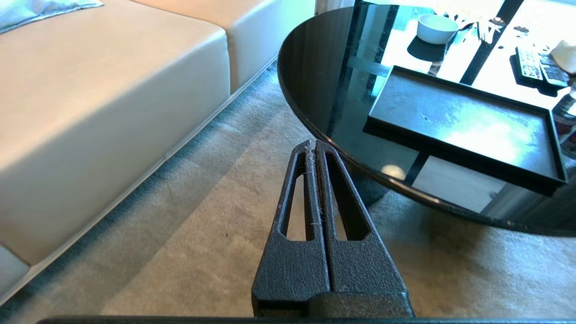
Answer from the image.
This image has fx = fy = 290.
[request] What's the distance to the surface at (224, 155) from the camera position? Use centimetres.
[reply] 113.7 cm.
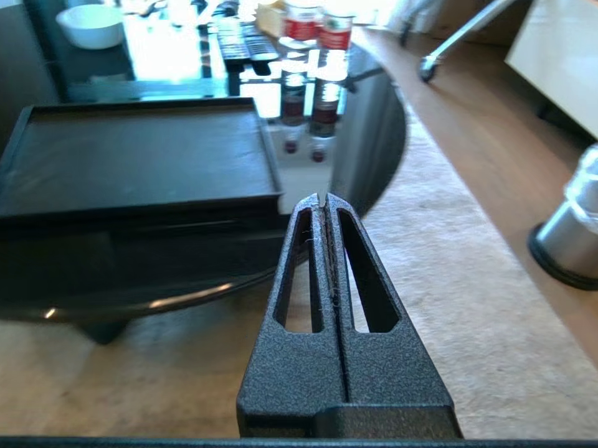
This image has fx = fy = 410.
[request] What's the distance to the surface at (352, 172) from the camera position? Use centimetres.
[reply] 59.6 cm.
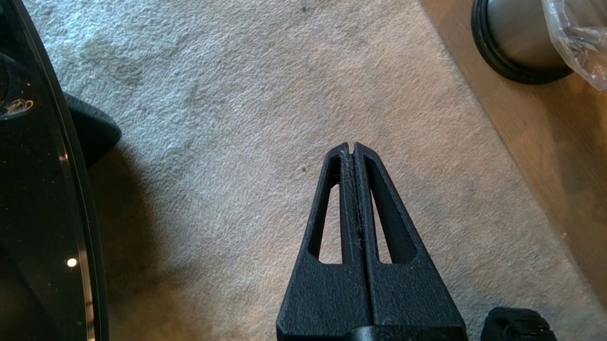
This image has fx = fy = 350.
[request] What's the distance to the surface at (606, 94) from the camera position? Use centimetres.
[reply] 62.2 cm.
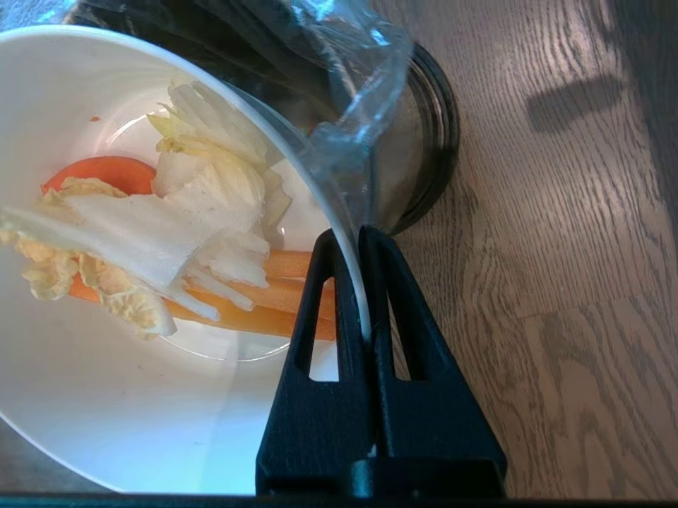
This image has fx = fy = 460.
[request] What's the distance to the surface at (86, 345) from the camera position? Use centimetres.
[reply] 13.9 cm.
